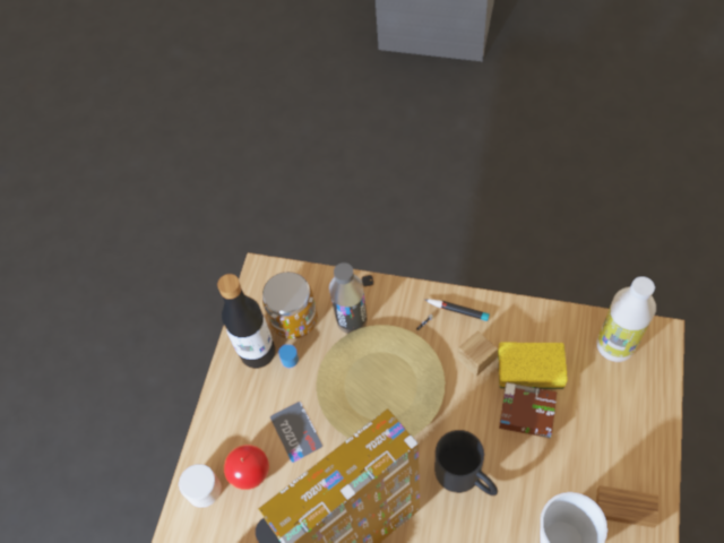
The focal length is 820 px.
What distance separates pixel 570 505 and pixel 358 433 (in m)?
0.367

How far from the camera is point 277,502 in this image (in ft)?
3.022

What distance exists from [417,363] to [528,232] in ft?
3.289

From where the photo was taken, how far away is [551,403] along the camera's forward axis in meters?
1.249

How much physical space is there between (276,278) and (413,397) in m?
0.287

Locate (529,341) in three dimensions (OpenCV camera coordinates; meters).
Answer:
(0.273, 0.113, 1.332)

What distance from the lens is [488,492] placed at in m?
1.185

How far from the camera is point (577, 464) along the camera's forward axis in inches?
48.28

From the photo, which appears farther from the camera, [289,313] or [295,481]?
[289,313]

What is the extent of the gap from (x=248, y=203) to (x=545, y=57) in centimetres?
102.5

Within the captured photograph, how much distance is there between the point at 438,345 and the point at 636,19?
1715mm

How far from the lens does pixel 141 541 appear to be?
1.875 m

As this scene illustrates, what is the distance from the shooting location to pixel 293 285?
1305mm

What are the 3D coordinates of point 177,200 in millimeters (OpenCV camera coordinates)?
(-526, -201, 2348)

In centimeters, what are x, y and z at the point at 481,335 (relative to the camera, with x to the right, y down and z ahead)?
(18.9, 10.1, 129.5)

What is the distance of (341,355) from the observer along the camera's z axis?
1.329 meters

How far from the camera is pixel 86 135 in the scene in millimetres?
2494

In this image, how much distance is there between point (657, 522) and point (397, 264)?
45.31 inches

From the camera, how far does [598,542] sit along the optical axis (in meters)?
1.082
